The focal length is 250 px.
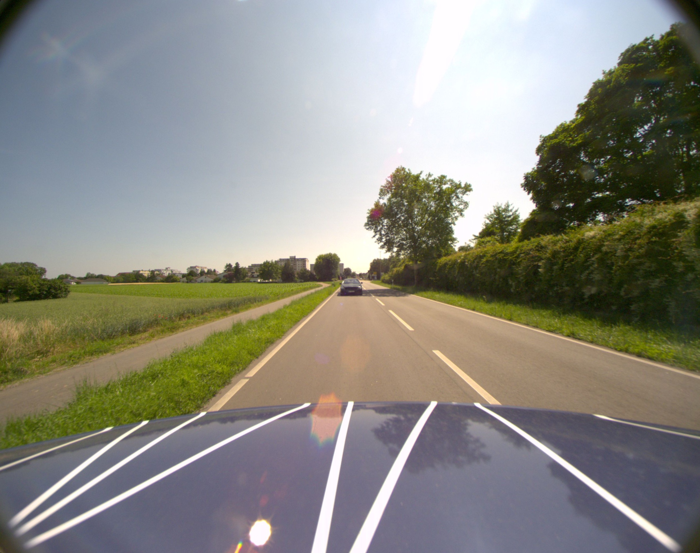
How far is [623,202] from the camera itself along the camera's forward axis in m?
9.88

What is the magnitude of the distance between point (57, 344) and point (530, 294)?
1701cm

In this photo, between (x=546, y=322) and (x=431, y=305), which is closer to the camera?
(x=546, y=322)

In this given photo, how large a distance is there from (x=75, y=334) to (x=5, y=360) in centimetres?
314

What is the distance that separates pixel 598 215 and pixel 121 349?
21.8m

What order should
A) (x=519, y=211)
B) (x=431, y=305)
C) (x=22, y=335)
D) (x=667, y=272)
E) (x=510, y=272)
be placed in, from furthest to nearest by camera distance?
1. (x=519, y=211)
2. (x=431, y=305)
3. (x=510, y=272)
4. (x=22, y=335)
5. (x=667, y=272)

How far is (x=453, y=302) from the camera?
44.7 ft

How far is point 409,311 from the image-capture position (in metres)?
11.5

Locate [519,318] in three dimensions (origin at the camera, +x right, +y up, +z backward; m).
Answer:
(5.74, -1.33, -8.39)

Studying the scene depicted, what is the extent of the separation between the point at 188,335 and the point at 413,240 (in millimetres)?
23259

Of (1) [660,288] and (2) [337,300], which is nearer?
(1) [660,288]

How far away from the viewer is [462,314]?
10520 millimetres

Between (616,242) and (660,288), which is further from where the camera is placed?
(616,242)

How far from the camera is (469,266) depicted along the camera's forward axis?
1558cm

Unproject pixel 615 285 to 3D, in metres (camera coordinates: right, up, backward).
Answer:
(7.31, -0.17, -6.79)

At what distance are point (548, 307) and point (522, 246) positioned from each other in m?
3.08

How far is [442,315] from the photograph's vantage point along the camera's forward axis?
33.7 feet

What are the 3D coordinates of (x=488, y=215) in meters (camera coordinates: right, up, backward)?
(13.30, 6.13, -23.83)

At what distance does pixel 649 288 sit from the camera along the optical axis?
20.3ft

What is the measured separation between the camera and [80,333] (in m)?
9.48

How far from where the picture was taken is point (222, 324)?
12.5 meters

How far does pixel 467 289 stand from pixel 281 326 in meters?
13.3

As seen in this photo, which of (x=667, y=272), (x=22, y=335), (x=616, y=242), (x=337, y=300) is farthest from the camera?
(x=337, y=300)
